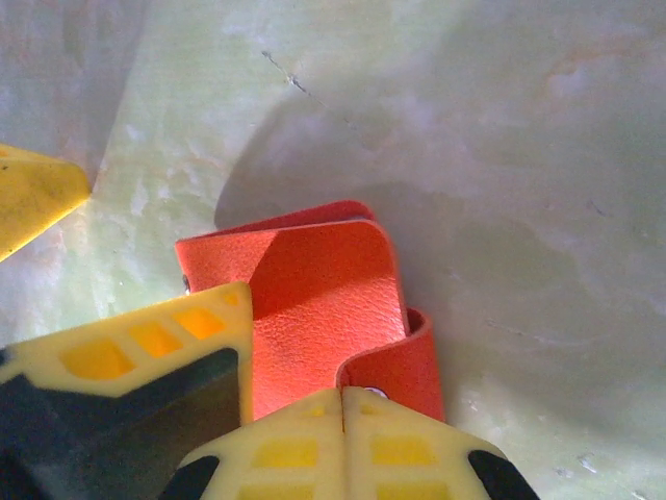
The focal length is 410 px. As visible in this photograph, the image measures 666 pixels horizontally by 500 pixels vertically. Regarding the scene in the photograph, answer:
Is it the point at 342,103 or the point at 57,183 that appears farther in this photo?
the point at 57,183

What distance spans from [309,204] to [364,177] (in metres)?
0.02

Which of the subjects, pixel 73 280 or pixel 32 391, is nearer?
pixel 32 391

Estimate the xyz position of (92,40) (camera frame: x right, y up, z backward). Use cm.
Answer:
(-8.8, 7.6, -14.5)

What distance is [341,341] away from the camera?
0.354ft

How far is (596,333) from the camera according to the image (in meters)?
0.09

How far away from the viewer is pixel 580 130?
8.2cm

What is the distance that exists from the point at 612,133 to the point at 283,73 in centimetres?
8.1

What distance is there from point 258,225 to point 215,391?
0.06 meters

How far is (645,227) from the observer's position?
0.08 meters

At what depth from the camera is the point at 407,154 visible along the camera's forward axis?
100 mm

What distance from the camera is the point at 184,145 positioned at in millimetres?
135

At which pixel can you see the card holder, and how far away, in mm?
(324, 293), 106 mm

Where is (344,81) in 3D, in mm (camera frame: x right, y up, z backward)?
(2, 43, -104)

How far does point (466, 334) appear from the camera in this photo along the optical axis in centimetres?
10.3

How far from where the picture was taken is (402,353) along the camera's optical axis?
0.307 feet

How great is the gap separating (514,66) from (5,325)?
28.1 centimetres

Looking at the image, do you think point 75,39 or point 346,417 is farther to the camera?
point 75,39
